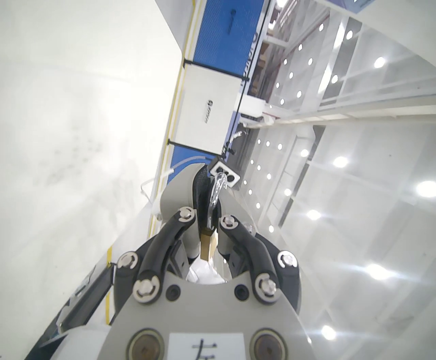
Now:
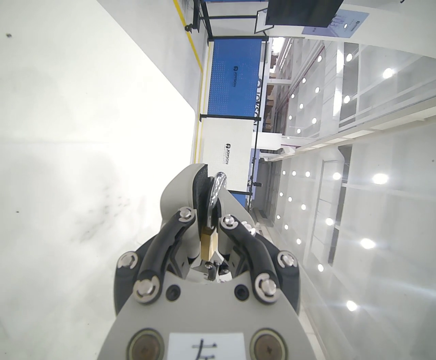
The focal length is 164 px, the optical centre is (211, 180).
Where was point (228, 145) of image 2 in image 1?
[210, 102]
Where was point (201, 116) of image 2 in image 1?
[185, 62]
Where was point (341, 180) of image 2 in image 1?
[307, 157]
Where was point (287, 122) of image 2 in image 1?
[274, 89]
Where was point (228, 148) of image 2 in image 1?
[210, 106]
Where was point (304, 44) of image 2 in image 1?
[310, 6]
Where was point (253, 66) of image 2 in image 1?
[253, 15]
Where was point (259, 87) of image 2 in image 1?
[254, 42]
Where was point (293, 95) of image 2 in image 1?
[285, 61]
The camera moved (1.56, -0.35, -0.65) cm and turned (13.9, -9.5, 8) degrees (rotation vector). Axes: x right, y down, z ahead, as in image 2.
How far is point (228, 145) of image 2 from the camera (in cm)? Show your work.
Same point in image 1: (210, 102)
Lens distortion: small
Corrected for the turn = (210, 102) rotated by (-13.9, 9.5, -8) degrees = (229, 145)
Parallax in x = 229 - 228 = 1 px, too small to triangulate
Depth ≈ 312.9 cm
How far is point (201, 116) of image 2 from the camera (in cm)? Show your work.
Same point in image 1: (185, 62)
Lens distortion: small
Corrected for the turn = (185, 62) rotated by (-13.9, 9.5, -8) degrees = (203, 118)
Parallax in x = 203 - 201 = 2 px, too small to triangulate
Depth ≈ 312.6 cm
